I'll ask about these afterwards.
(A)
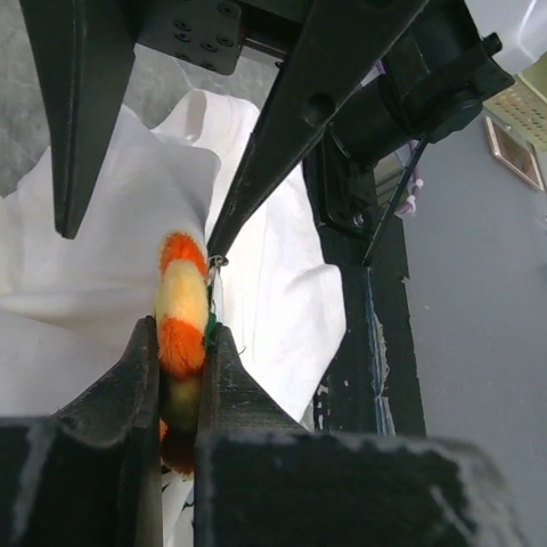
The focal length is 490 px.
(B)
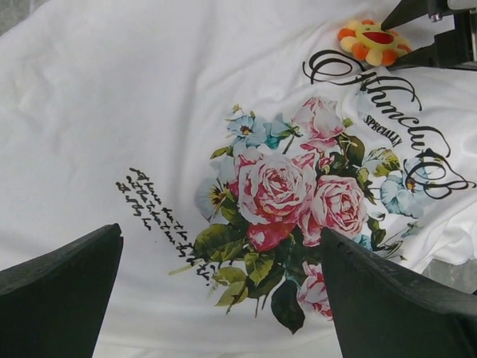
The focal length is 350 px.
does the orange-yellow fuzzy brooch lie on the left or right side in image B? Right.
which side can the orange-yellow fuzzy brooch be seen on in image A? Left.
